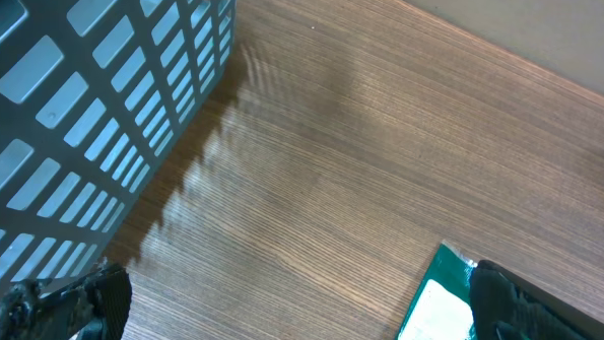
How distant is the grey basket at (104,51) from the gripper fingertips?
0.143 metres.
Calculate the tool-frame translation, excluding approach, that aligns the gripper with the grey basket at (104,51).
Left 0.095 metres, then up 0.052 metres.
